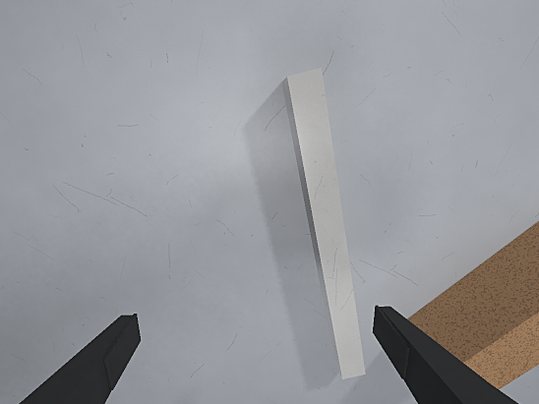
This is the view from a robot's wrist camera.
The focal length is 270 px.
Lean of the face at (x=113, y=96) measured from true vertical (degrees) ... 90°
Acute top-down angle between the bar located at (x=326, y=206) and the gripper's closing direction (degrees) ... 78°
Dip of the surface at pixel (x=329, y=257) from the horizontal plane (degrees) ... 0°
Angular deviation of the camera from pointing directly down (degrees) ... 17°
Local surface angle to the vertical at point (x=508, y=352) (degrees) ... 90°
